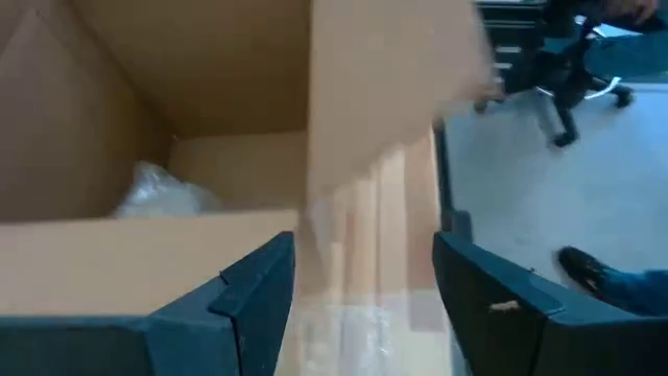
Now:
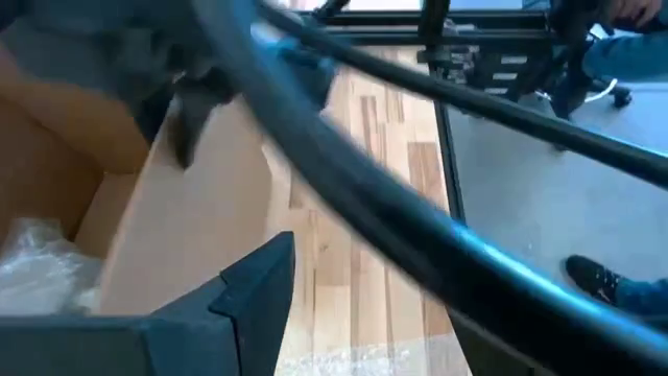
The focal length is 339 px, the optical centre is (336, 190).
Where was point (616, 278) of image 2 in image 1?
[605, 269]
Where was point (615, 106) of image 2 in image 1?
[616, 105]
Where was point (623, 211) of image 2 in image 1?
[618, 207]
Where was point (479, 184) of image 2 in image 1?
[478, 175]
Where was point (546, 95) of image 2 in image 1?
[548, 92]
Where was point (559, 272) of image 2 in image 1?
[551, 261]
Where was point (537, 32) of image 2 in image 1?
[529, 24]
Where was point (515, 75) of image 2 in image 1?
[510, 65]
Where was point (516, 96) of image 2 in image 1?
[513, 88]
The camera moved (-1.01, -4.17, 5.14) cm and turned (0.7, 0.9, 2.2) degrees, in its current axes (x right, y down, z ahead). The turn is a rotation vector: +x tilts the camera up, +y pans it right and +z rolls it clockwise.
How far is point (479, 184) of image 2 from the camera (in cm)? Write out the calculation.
Same point in image 1: (478, 175)
Lens distortion: small
With the camera's turn undone = (478, 175) rotated by (-0.7, -0.9, -2.2) degrees = (471, 174)
Disparity in y = 174 - 184 = -10 px
Pixels from centre = 174 - 190 = -16 px
Depth = (focal length * move down - pixels from centre * move ahead) / disparity = (339 * (-4.17) - (-16) * 5.14) / (-10) = (-1413.63 - (-82.24)) / (-10) = -1331.39 / (-10) = 133.1 cm
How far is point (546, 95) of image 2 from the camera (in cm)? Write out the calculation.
Same point in image 1: (548, 92)
Lens distortion: small
With the camera's turn undone = (548, 92) rotated by (-0.7, -0.9, -2.2) degrees = (536, 90)
Disparity in x = 536 - 546 = -10 px
Pixels from centre = 536 - 336 = 200 px
Depth = (focal length * move right - pixels from centre * move ahead) / disparity = (339 * (-1.01) - 200 * 5.14) / (-10) = (-342.39 - 1028) / (-10) = -1370.39 / (-10) = 137.0 cm
